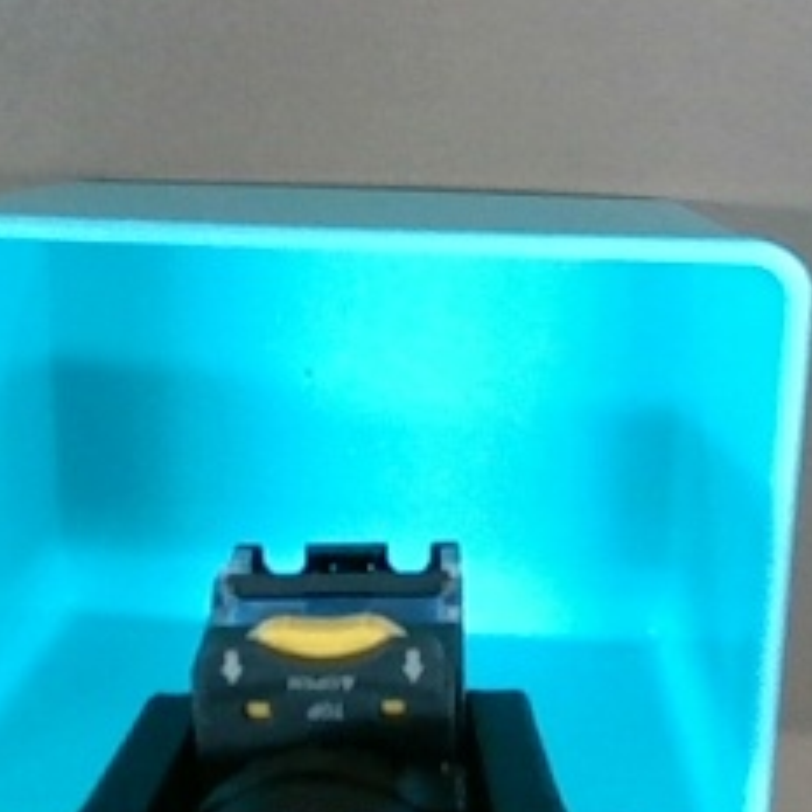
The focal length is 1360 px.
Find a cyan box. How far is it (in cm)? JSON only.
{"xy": [106, 383], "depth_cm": 27.6}
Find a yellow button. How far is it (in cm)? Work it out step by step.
Pixel: (292, 635)
Opposite edges: (257, 641), (404, 634)
Size in pixels = √((404 - 257)² + (641 - 634)²) = 147 px
True size ≈ 1.5 cm
Distance = focal length · true size / size in pixels = 1360 · 1.5 / 147 = 13.9 cm
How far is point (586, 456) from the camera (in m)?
0.27
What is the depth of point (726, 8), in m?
0.25
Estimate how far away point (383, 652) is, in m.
0.14
